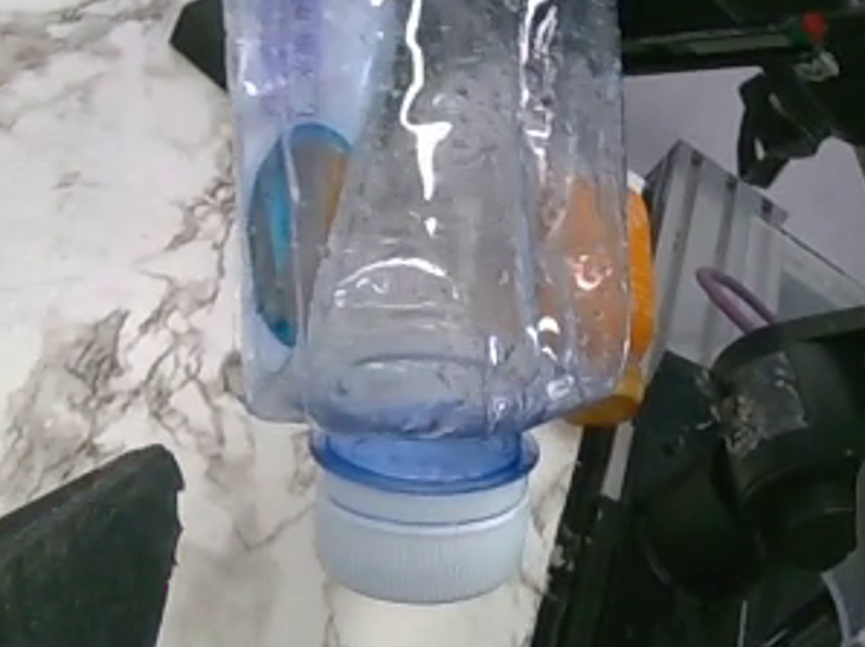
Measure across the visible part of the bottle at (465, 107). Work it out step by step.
Physical span ≈ 5.2 cm
Endpoints: (236, 120), (619, 99)
Apparent span = √((619 - 236)² + (120 - 99)²) = 384 px
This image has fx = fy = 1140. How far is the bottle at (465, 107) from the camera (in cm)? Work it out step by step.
Depth = focal length × physical span / apparent span = 1140 × 5.2 / 384 = 15.4 cm
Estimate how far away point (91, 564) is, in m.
0.12
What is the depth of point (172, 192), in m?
0.50
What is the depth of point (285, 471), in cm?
45.3
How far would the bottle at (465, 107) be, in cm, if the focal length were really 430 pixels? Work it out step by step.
Depth = focal length × physical span / apparent span = 430 × 5.2 / 384 = 5.8 cm
